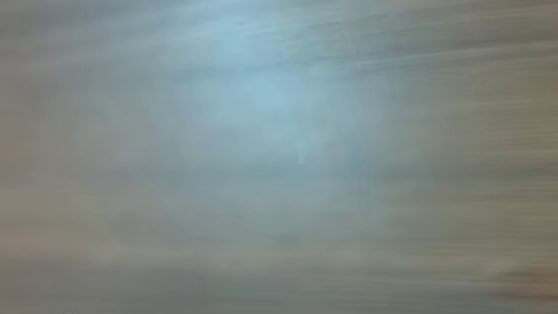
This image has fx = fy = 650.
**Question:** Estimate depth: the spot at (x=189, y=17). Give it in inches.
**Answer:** 13.8 inches

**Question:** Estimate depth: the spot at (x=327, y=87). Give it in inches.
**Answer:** 12.4 inches

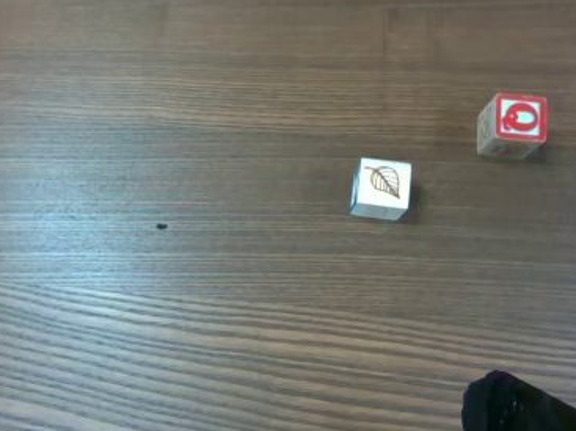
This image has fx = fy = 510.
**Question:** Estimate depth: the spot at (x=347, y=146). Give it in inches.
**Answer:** 13.8 inches

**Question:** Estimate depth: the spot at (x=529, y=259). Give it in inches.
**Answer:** 13.1 inches

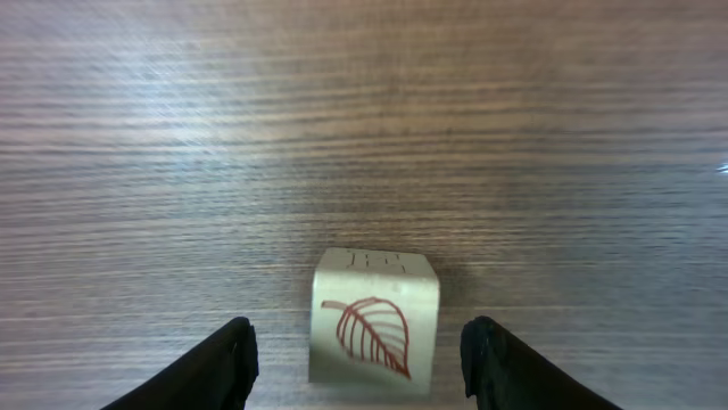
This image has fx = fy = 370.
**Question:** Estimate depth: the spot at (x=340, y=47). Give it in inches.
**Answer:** 4.4 inches

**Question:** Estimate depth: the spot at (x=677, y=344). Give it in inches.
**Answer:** 4.6 inches

